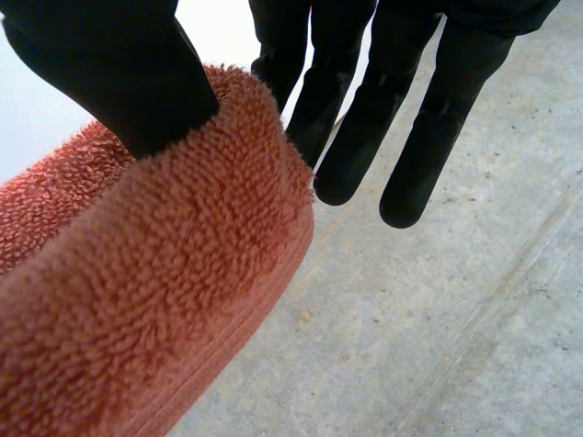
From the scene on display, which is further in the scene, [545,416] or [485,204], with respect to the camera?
[485,204]

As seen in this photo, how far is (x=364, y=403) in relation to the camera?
2.015 feet

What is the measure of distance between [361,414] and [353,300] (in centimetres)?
19.5

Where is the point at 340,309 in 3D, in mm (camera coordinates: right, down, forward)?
(95, 177, 704)

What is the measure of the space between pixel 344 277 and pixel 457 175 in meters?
0.31

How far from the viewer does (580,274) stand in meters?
0.58

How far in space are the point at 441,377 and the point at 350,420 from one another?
167 mm

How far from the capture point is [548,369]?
54.0 centimetres

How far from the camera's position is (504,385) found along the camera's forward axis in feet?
1.81

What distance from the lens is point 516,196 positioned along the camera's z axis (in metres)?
0.68

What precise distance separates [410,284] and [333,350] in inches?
7.44

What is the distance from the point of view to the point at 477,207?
27.27 inches

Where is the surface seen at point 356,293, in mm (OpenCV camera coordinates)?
(126, 146, 707)

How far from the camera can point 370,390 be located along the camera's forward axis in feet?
2.04

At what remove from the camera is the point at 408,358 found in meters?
0.62

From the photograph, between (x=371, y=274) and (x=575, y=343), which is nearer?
(x=575, y=343)

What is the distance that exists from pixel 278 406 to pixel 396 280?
0.32 metres

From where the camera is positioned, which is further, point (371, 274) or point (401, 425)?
point (371, 274)

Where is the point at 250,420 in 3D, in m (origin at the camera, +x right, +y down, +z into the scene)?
(-0.076, 0.377, 0.672)

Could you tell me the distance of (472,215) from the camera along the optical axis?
69.0 cm

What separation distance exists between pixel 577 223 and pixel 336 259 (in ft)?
1.40
